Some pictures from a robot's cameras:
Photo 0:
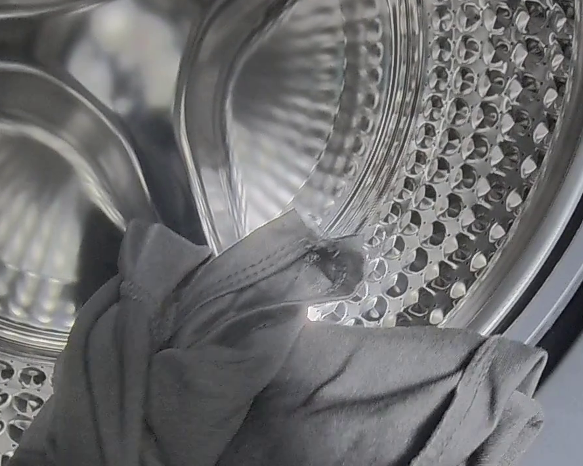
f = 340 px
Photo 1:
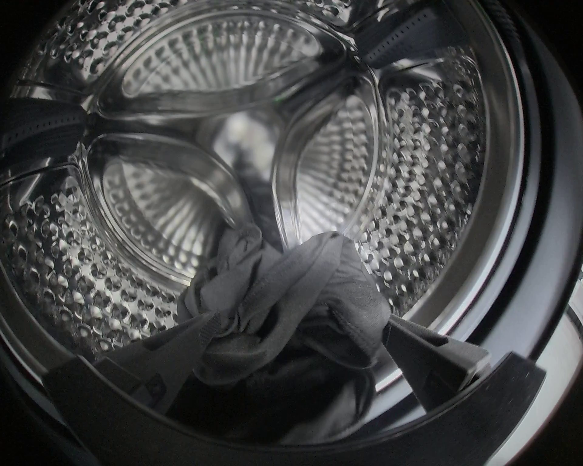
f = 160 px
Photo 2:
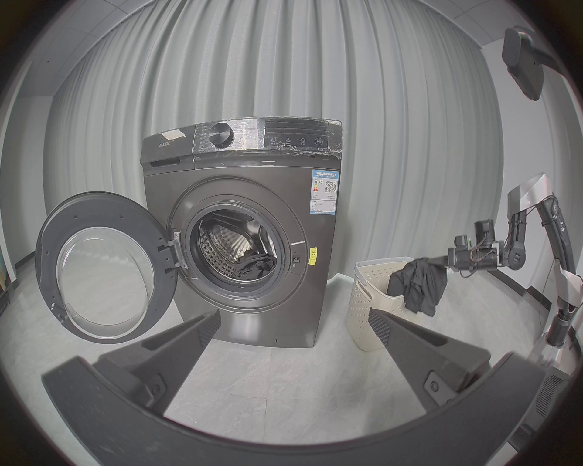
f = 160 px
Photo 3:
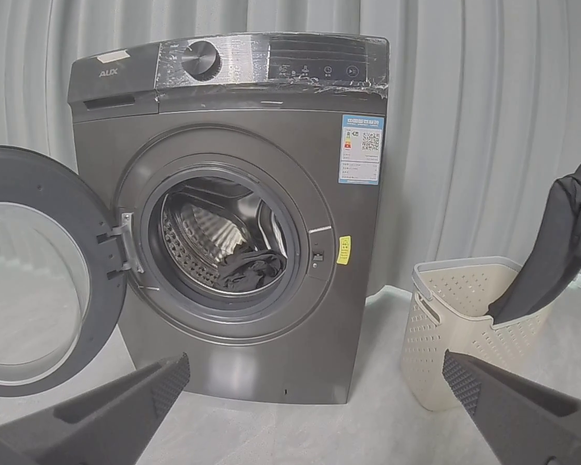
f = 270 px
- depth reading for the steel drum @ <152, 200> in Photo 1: 17 centimeters
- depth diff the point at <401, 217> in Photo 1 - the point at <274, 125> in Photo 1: 5 centimeters
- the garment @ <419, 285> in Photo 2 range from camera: 42 centimeters
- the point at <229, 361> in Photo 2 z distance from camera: 52 centimeters
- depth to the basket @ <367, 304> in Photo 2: 54 centimeters
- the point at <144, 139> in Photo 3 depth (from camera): 43 centimeters
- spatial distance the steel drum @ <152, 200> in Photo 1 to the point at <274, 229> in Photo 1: 18 centimeters
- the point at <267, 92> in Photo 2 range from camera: 70 centimeters
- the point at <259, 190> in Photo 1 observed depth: 20 centimeters
